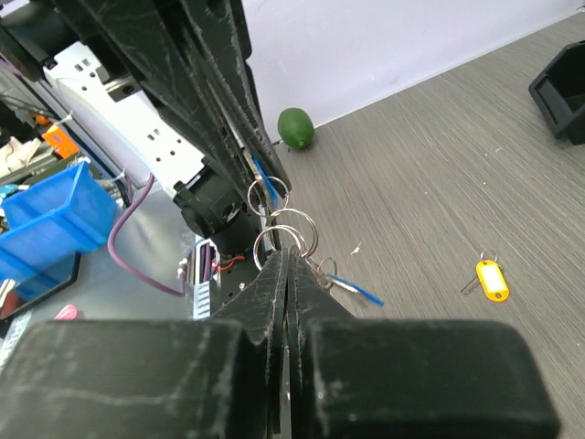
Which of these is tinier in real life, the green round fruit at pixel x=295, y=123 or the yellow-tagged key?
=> yellow-tagged key
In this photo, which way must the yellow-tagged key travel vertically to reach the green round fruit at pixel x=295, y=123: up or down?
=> up
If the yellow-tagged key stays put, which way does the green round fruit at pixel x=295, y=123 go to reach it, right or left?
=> right
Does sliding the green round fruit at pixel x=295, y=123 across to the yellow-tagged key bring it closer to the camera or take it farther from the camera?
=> closer
